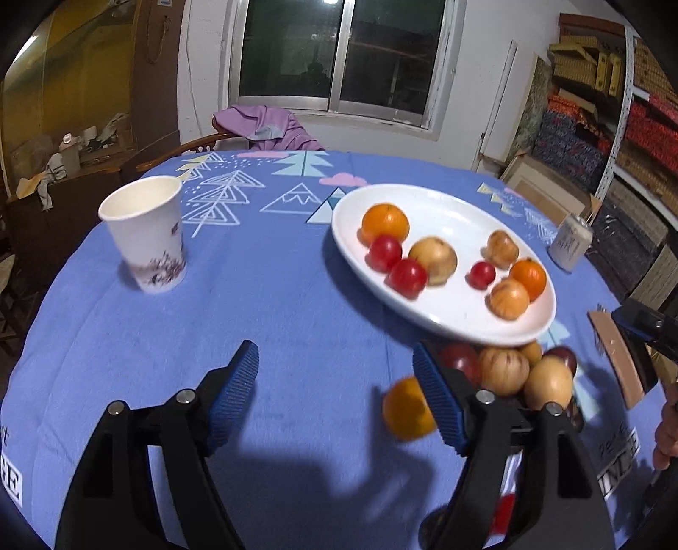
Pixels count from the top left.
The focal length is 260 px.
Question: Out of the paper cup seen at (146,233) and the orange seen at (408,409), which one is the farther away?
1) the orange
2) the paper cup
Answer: 2) the paper cup

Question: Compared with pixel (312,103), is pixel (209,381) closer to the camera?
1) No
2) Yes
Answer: 2) Yes

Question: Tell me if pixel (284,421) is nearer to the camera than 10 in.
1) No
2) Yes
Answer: 2) Yes

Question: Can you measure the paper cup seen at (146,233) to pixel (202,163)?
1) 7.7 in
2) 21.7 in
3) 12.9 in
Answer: 3) 12.9 in

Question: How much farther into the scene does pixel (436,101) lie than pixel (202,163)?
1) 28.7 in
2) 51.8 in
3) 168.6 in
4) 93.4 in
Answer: 1) 28.7 in

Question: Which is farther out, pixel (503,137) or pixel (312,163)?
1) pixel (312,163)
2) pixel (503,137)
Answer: 2) pixel (503,137)

